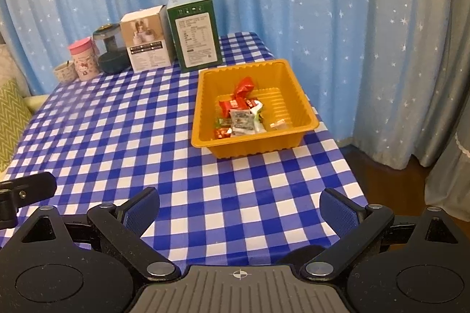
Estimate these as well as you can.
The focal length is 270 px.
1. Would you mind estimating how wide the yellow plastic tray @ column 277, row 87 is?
21.4 cm.
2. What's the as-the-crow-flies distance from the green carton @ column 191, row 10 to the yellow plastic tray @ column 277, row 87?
30.8 cm.
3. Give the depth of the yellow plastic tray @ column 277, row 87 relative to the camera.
65.5 cm.
